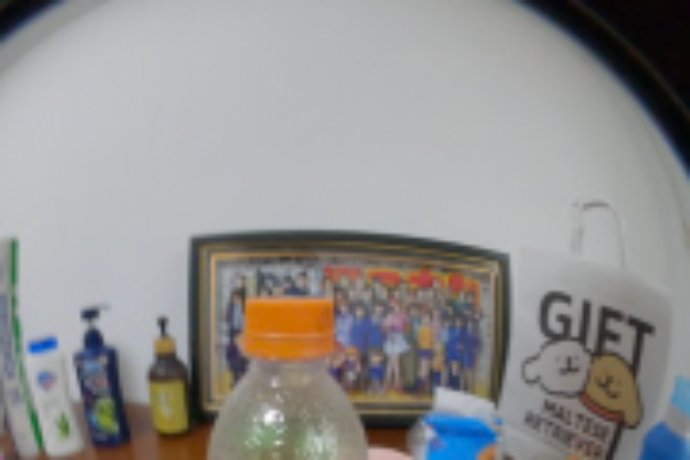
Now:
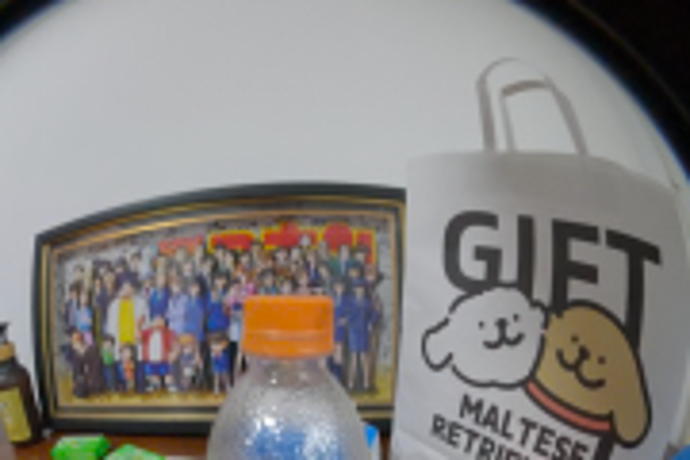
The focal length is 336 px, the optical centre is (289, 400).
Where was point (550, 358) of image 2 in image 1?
[592, 380]
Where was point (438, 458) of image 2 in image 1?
[527, 438]
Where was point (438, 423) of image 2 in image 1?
[529, 416]
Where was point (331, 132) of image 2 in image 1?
[447, 194]
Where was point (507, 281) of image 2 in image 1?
[574, 337]
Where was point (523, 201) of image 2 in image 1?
[586, 291]
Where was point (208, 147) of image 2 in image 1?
[354, 190]
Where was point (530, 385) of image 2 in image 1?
[582, 395]
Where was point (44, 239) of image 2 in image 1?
[200, 244]
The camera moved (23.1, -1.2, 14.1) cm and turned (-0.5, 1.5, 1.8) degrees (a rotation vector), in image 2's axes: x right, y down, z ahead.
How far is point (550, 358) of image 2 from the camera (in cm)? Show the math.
Match in image 1: (592, 380)
Lens distortion: too large to triangulate
Estimated depth ≈ 20.1 cm
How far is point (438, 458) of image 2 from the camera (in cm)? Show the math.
Match in image 1: (527, 438)
Lens distortion: too large to triangulate
Estimated depth ≈ 31.6 cm
